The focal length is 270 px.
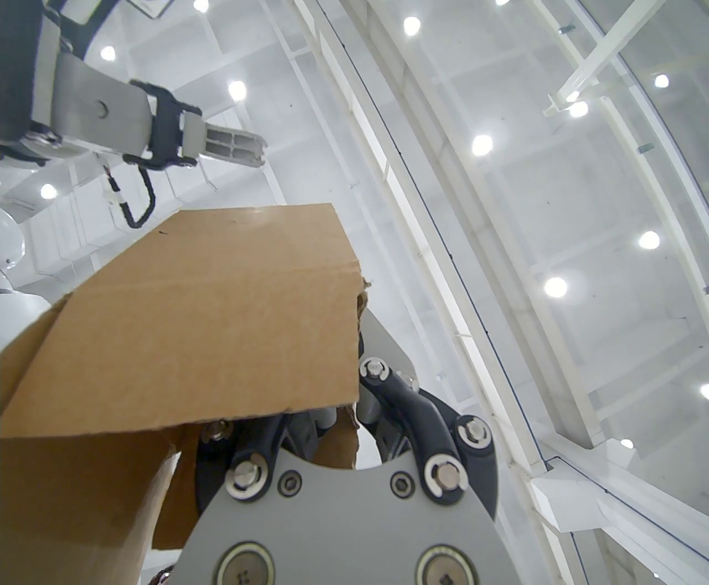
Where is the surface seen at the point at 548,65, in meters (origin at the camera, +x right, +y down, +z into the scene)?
(2.718, -3.124, 3.214)

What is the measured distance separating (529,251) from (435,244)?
4.053 ft

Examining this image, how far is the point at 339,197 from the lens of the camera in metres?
4.007

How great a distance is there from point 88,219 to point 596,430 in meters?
8.508

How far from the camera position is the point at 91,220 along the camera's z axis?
4.512m

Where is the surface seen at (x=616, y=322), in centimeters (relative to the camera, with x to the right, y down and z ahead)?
(352.0, 30.0, 321.5)

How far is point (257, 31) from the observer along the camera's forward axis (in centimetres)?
400.3

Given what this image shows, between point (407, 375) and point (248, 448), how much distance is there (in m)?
0.055

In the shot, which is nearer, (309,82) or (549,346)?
(549,346)

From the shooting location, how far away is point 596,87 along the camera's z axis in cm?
261.4

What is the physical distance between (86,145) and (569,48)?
4.984 metres

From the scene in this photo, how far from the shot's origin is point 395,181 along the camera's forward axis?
3489 millimetres

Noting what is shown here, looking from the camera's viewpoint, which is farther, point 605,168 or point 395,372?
point 605,168

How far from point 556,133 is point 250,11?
16.611 feet

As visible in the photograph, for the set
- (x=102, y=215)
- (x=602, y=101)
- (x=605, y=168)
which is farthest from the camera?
(x=102, y=215)

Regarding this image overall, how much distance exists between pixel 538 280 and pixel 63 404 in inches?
165.93

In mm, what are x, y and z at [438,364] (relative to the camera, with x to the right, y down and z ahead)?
(1374, 962, 3884)

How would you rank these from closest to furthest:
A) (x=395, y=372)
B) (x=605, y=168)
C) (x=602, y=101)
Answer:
1. (x=395, y=372)
2. (x=602, y=101)
3. (x=605, y=168)

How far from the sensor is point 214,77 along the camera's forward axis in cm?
413.9

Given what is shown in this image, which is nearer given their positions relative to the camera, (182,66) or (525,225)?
(525,225)

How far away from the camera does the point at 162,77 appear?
409.6cm

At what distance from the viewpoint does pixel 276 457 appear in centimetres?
6.4

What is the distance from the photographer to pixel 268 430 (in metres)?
0.068
